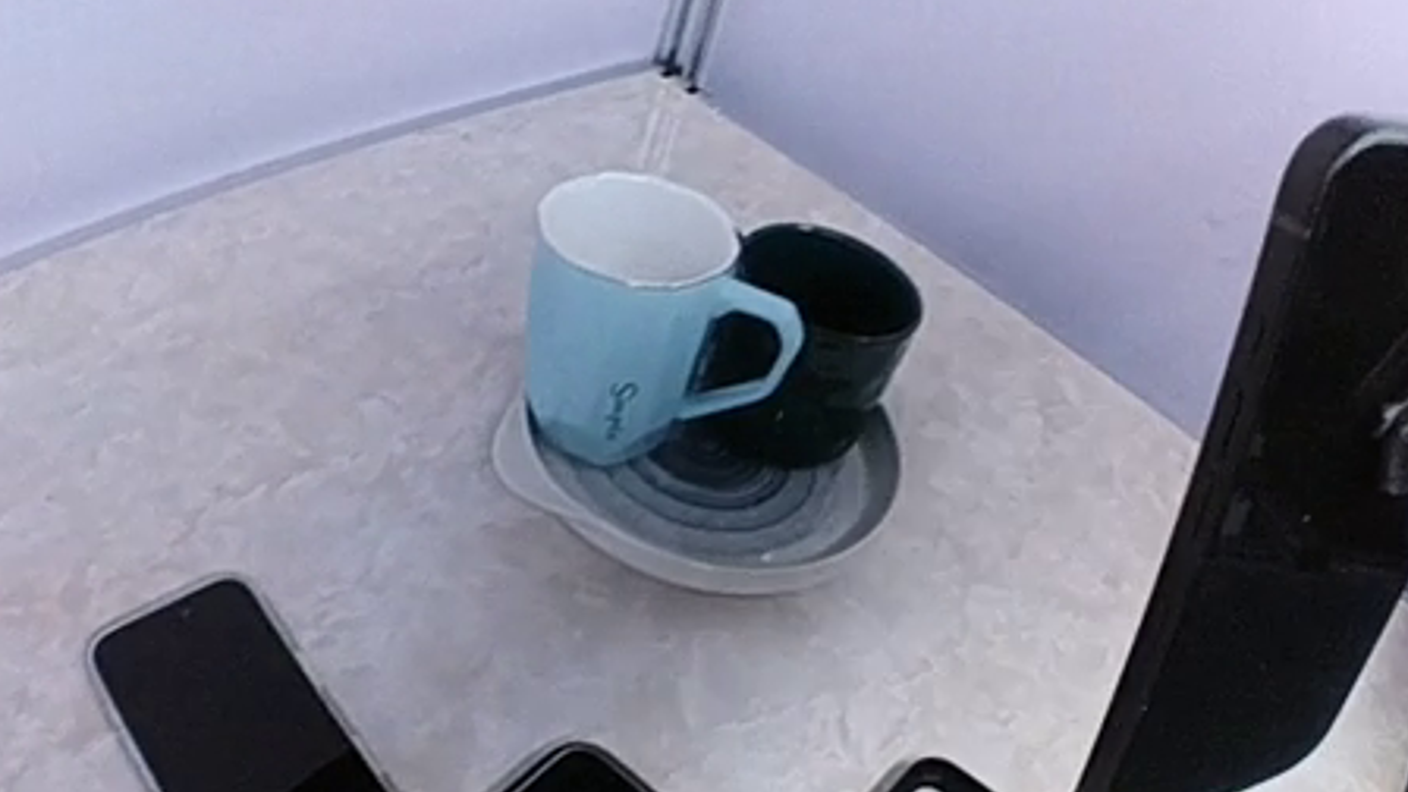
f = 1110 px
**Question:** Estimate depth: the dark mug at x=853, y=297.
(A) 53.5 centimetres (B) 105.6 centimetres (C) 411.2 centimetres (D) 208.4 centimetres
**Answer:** A

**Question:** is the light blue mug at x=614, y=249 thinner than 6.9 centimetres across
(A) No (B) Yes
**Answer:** A

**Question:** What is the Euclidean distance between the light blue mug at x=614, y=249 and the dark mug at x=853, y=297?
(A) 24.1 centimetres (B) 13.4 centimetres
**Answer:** B

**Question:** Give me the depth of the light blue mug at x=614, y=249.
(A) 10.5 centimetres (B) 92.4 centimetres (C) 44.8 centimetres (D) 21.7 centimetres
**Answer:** C

